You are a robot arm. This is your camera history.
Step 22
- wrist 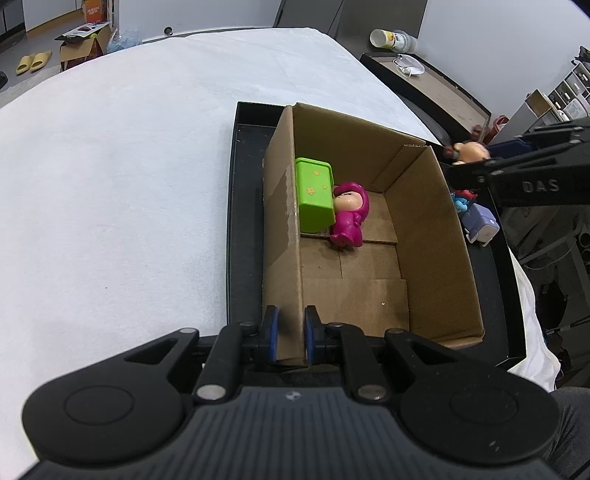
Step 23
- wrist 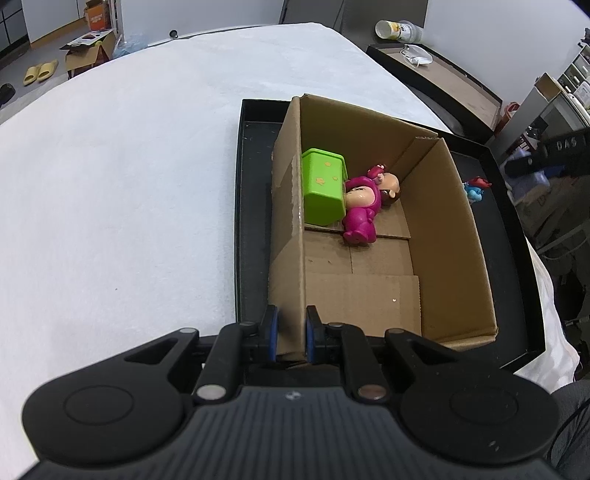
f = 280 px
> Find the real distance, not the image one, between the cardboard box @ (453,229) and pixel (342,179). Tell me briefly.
About 11.1cm apart.
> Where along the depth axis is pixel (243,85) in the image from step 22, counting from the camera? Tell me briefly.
That's 36.0cm.
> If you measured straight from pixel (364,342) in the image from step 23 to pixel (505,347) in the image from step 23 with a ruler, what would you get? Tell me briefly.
About 33.7cm apart.
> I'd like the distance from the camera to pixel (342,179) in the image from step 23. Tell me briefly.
It's 23.2cm away.
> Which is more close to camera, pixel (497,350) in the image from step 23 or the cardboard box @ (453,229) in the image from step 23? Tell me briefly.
It's the cardboard box @ (453,229) in the image from step 23.
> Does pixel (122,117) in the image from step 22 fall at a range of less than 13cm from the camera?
Nope
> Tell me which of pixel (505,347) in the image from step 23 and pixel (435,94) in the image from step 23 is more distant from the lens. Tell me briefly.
Pixel (435,94) in the image from step 23 is the more distant one.
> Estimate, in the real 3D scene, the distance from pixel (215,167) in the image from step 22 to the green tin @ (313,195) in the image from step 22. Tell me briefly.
12.5cm
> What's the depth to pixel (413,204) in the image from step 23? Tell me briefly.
The camera is 27.6cm from pixel (413,204) in the image from step 23.
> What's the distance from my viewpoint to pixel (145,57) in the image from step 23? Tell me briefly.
The camera is 35.5cm from pixel (145,57) in the image from step 23.
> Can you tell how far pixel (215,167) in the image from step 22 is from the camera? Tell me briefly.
Estimated at 28.4cm.
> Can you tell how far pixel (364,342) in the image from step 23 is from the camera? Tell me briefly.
8.4cm from the camera.
